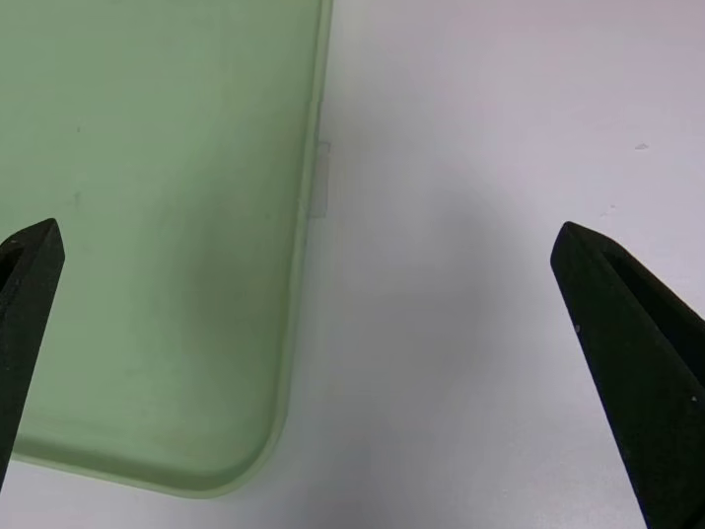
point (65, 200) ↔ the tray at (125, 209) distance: 1.3 inches.
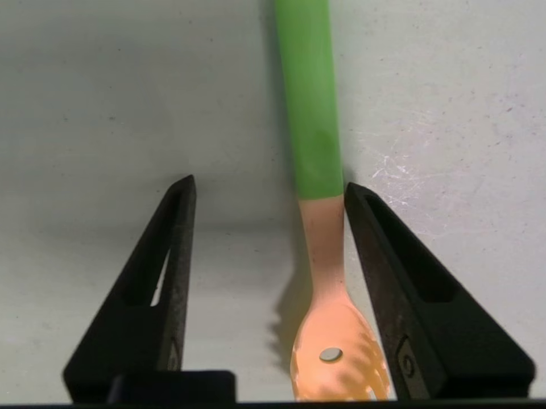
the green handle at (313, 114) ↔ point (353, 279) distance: 2.7 inches.
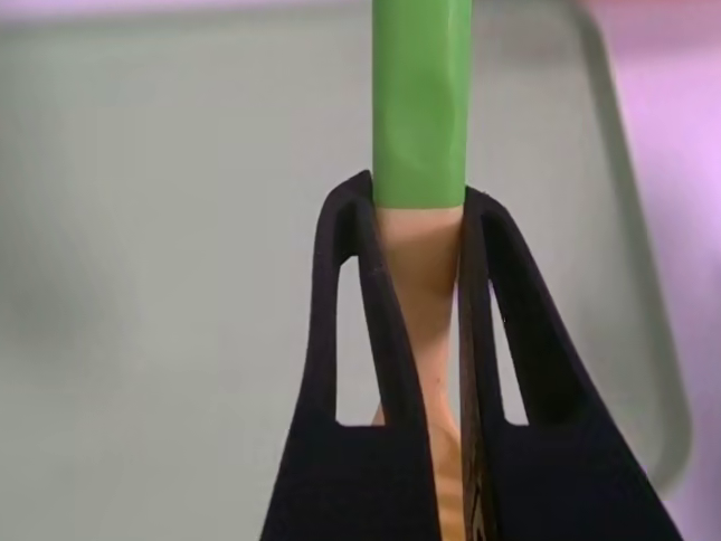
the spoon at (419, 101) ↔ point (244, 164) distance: 8.4 inches.
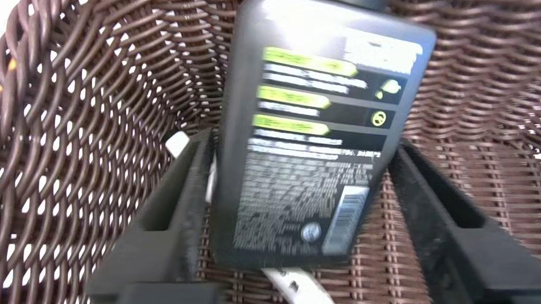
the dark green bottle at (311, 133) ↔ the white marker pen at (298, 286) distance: 3.0 inches.
